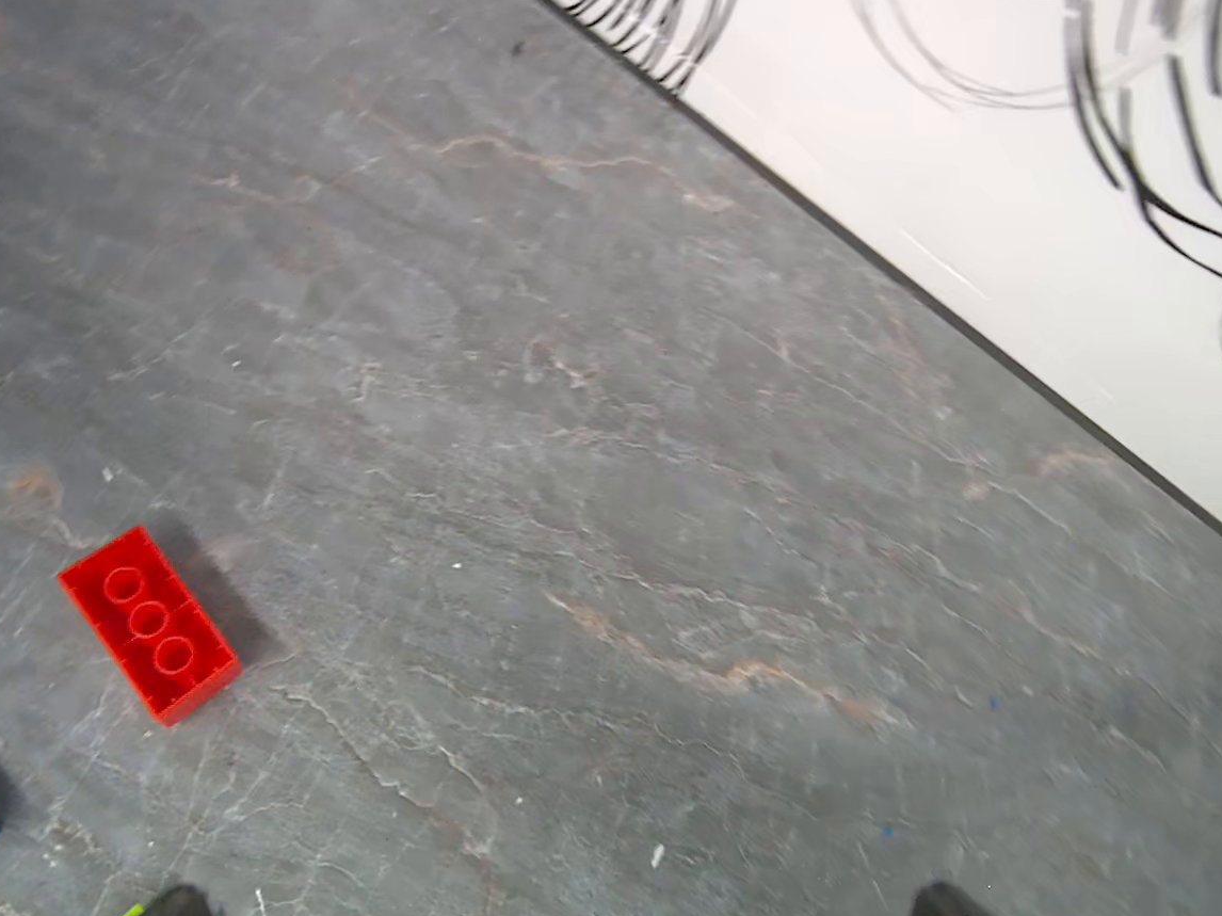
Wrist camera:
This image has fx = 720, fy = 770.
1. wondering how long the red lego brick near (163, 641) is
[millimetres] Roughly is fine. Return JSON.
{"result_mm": 68}
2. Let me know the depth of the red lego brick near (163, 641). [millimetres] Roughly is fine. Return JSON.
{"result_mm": 262}
